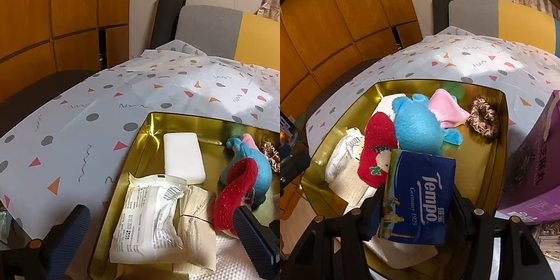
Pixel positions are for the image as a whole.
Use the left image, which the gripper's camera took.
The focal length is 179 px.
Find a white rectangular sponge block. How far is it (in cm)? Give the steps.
Position in the image: (182, 156)
Edge pixels: (164, 159), (202, 157)
Size in the image = sqrt((202 - 164)^2 + (159 - 157)^2) = 38 px
Real size ≈ 5.8 cm
Distance = focal length * real size / size in the image = 179 * 5.8 / 38 = 27.3 cm
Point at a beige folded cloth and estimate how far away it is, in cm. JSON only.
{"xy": [197, 228], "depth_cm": 17.6}
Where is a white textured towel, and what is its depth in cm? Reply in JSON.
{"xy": [229, 271], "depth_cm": 15.0}
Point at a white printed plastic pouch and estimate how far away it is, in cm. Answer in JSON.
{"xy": [148, 222], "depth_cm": 18.0}
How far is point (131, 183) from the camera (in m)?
0.23
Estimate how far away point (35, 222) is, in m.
0.20
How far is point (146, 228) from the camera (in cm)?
17.5
